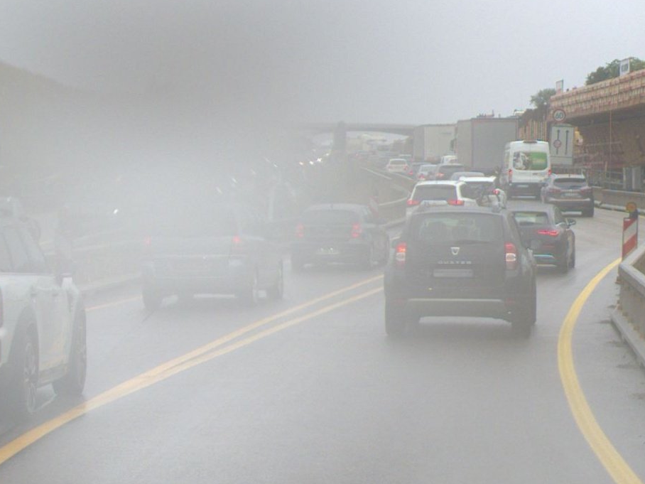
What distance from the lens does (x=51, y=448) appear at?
16916 mm

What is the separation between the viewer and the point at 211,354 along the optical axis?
87.1 ft

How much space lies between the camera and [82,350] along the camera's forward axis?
19.9m

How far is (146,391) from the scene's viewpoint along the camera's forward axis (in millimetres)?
21538

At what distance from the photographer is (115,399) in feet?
67.2

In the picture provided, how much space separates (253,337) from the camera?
29453mm

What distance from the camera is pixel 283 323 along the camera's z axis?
32630 mm
